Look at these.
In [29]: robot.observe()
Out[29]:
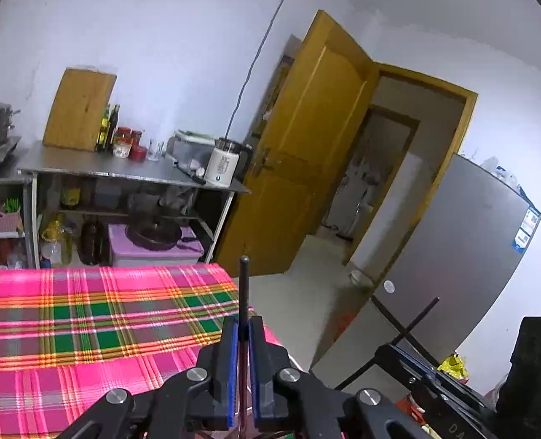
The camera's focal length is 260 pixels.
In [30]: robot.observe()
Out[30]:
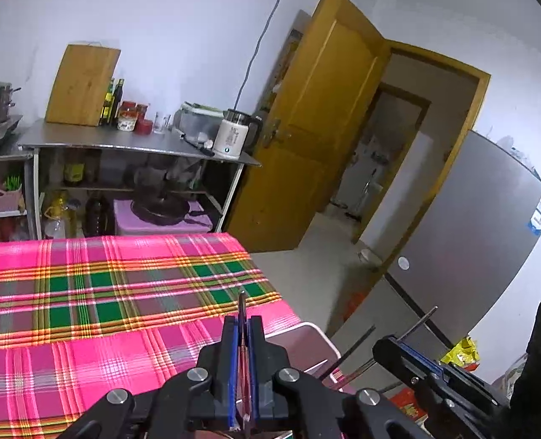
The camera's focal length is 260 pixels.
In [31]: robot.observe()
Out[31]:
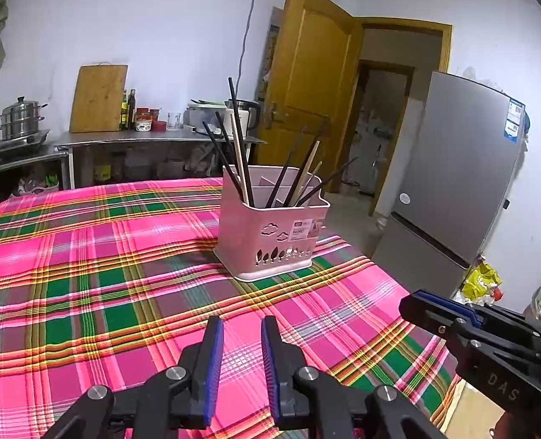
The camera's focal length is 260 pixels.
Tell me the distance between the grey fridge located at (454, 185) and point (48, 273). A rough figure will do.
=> approximately 52 inches
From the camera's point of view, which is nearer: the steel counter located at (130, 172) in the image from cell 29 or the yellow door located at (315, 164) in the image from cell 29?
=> the steel counter
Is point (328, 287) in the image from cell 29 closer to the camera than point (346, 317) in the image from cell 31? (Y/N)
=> N
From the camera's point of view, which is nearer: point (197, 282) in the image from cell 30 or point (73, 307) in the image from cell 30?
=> point (73, 307) in the image from cell 30
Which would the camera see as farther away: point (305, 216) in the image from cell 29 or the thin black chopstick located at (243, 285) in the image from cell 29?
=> point (305, 216) in the image from cell 29
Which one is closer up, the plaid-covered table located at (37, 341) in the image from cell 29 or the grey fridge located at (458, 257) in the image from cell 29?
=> the plaid-covered table
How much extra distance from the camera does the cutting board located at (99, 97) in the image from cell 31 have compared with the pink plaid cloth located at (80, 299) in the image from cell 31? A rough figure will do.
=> approximately 37 inches
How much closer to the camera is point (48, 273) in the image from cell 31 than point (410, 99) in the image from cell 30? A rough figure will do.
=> 91 inches
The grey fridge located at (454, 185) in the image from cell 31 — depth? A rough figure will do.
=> approximately 36 inches
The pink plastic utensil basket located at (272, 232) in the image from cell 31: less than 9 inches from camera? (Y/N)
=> N
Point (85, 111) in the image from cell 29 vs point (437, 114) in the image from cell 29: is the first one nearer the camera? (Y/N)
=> Y
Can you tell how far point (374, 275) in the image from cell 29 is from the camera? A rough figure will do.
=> approximately 113 inches
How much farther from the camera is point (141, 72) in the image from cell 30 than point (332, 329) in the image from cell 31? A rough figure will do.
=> 33 inches
